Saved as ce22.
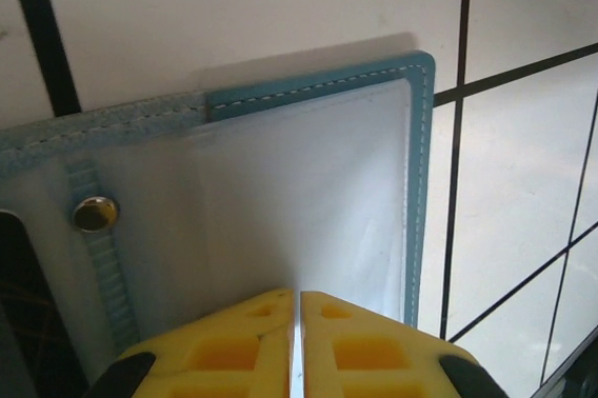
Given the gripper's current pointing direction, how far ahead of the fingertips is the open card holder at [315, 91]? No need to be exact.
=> About 17 mm, forward only.
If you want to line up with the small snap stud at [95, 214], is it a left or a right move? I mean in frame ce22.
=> My answer: left.
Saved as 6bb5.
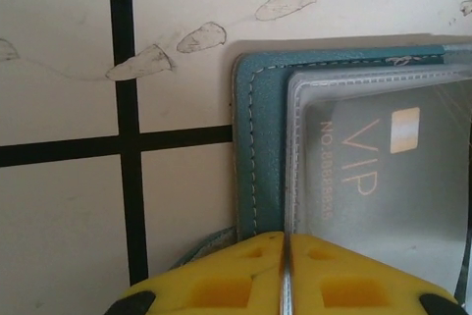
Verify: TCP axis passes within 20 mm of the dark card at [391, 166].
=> no
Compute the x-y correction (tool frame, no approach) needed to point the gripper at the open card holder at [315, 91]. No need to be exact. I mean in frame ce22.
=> 3 mm to the right and 46 mm up, then it's aligned.
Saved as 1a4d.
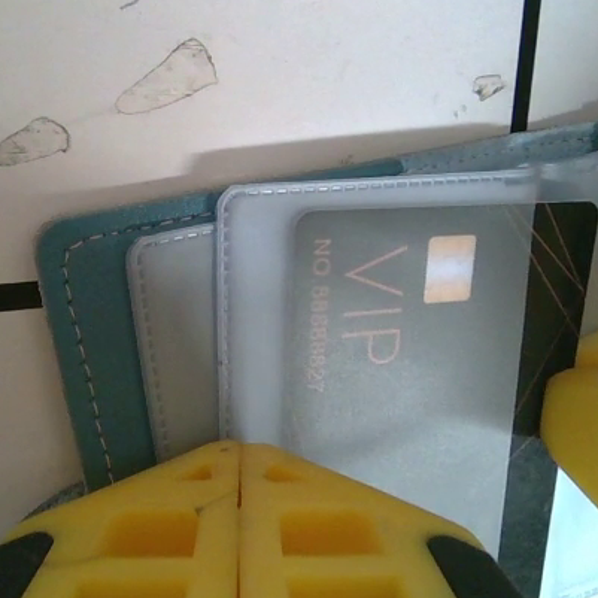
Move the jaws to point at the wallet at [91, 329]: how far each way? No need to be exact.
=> Move the gripper 21 mm to the left and 26 mm up.
